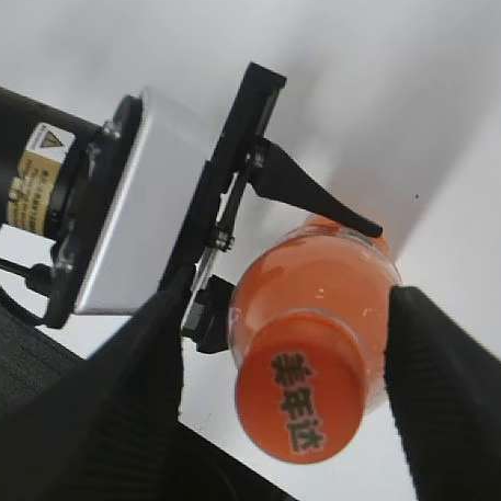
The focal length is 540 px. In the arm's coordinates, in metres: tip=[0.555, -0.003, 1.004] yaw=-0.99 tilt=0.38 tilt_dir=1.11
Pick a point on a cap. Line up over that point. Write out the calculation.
Cap: pixel (298, 399)
Spot straight below the gripper: (288, 324)
Error right in the image ≈ 0.003 m
Error up in the image ≈ -0.015 m
Image right, in the arm's axes = (cos(yaw), sin(yaw)) = (cos(-0.99), sin(-0.99)) = (0.549, -0.836)
Image up, in the arm's axes = (-sin(yaw), cos(yaw)) = (0.836, 0.549)
Move = error right * image right + error up * image up = 0.003 * (0.549, -0.836) + (-0.015) * (0.836, 0.549) = (-0.011, -0.011) m
New position = tip + move = (0.555, -0.003) + (-0.011, -0.011) = (0.544, -0.014) m
Distance to move = sqrt((-0.011)^2 + (-0.011)^2) = 0.016 m
Lined up already (within 0.02 m)? 0.016 < 0.02, so yes
